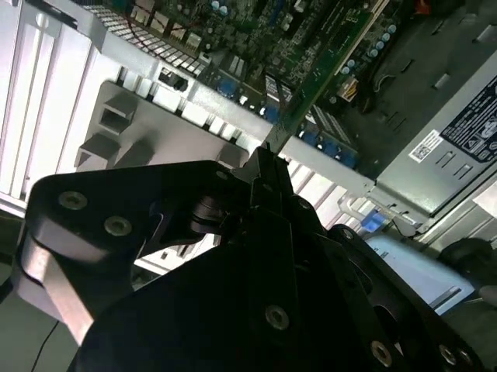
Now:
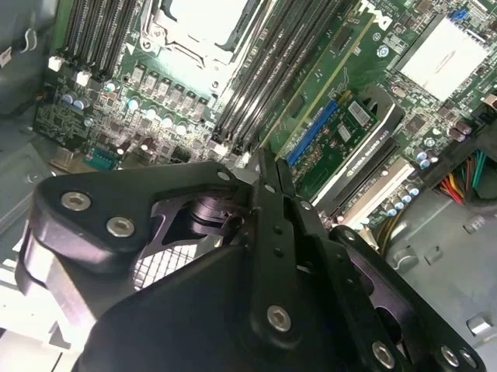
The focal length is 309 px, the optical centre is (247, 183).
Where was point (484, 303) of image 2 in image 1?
[444, 67]
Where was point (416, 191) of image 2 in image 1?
[394, 27]
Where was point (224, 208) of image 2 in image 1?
moved
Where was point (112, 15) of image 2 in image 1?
out of view
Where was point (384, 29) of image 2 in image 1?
out of view
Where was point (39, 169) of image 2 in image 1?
out of view
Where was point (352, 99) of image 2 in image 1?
out of view
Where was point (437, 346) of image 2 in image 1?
on the gripper
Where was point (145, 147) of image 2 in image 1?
out of view
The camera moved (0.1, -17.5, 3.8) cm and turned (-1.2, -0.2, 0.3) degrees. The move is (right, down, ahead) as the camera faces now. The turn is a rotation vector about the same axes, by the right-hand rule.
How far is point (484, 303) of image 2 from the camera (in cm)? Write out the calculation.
In image 1: (444, 67)
Lens distortion: small
Without the rotation = (444, 67) rotated by (1.2, 0.2, -0.3) degrees = (447, 58)
Shift in y = 58 - 303 = -245 px
Pixels from centre = 58 - 183 = -125 px
Depth = (focal length · move down - pixels from centre · move ahead) / shift = (309 · (-17.5) - (-125) · 3.8) / (-245) = (-5407.5 - (-475)) / (-245) = -4932.5 / (-245) = 20.1 cm
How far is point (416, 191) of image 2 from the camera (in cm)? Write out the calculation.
In image 1: (394, 27)
Lens distortion: small
Without the rotation = (394, 27) rotated by (1.2, 0.2, -0.3) degrees = (396, 18)
Shift in y = 18 - 191 = -173 px
Pixels from centre = 18 - 183 = -165 px
Depth = (focal length · move down - pixels from centre · move ahead) / shift = (309 · (-17.5) - (-165) · 3.8) / (-173) = (-5407.5 - (-627)) / (-173) = -4780.5 / (-173) = 27.6 cm
